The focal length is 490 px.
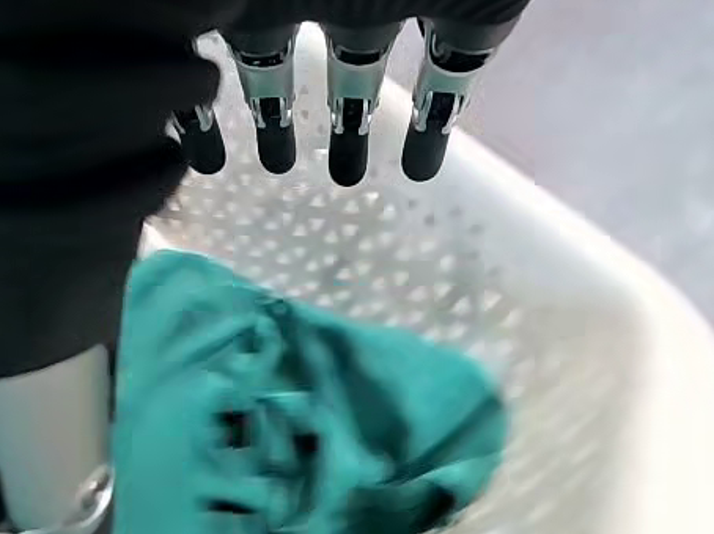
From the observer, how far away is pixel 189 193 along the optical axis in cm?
30.3

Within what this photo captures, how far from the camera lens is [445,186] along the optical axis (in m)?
0.270

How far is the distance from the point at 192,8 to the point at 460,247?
0.761ft

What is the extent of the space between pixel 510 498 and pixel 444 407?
4.0 cm

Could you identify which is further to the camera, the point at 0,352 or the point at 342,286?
the point at 342,286

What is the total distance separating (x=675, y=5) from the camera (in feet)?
1.401

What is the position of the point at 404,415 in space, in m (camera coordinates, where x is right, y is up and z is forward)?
(0.017, -0.055, 0.184)

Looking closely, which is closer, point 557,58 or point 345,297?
point 345,297

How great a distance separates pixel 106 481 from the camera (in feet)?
0.284

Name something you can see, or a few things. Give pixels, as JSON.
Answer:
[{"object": "teal garment", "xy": [301, 418]}]

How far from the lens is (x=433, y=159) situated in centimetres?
16.3

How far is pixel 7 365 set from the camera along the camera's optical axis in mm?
63

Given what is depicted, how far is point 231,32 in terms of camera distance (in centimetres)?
10.0

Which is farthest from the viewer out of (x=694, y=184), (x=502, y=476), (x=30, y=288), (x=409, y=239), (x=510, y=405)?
(x=694, y=184)

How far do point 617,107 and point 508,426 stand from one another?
1.174 feet

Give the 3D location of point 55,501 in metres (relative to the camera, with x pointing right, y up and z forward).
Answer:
(-0.051, -0.040, 0.078)

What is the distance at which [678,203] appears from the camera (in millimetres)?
456

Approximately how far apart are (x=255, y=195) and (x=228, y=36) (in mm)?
196
